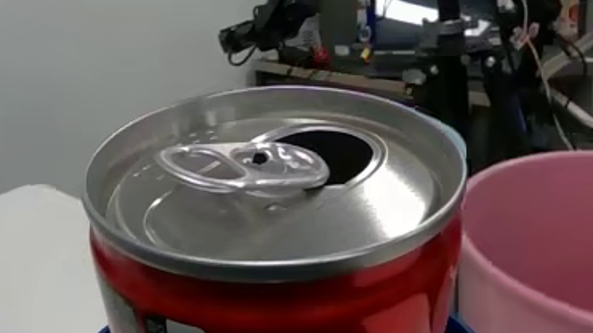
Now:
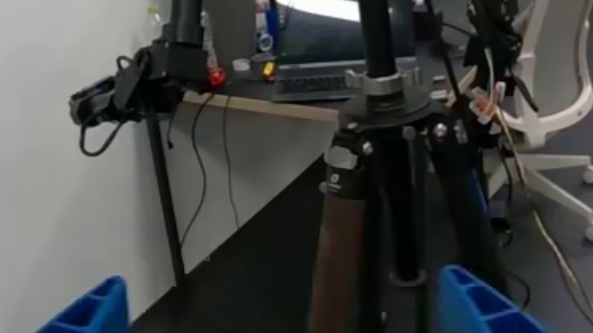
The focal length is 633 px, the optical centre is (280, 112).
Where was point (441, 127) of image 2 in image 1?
[491, 60]
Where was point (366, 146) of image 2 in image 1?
[433, 68]
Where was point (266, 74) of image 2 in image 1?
[363, 57]
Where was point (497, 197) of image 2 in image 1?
hidden
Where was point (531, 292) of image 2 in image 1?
out of view
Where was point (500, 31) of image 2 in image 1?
out of view
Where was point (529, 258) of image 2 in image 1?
out of view
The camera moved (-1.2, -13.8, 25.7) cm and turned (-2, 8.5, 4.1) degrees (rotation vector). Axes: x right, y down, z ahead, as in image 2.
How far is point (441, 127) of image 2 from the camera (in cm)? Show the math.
In image 1: (491, 60)
Lens distortion: small
With the camera's turn undone = (491, 60) rotated by (2, -8.5, -4.1) degrees = (387, 29)
Shift in y = 29 - 127 = -98 px
Pixels from centre = 29 - 112 = -83 px
Depth = (focal length * move down - pixels from centre * move ahead) / shift = (633 * (-13.8) - (-83) * 25.7) / (-98) = (-8735.4 - (-2133.1)) / (-98) = -6602.3 / (-98) = 67.4 cm
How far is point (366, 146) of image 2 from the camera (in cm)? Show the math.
In image 1: (433, 68)
Lens distortion: small
With the camera's turn undone = (433, 68) rotated by (2, -8.5, -4.1) degrees = (333, 40)
Shift in y = 40 - 146 = -106 px
Pixels from centre = 40 - 112 = -72 px
Depth = (focal length * move down - pixels from centre * move ahead) / shift = (633 * (-13.8) - (-72) * 25.7) / (-106) = (-8735.4 - (-1850.4)) / (-106) = -6885 / (-106) = 65.0 cm
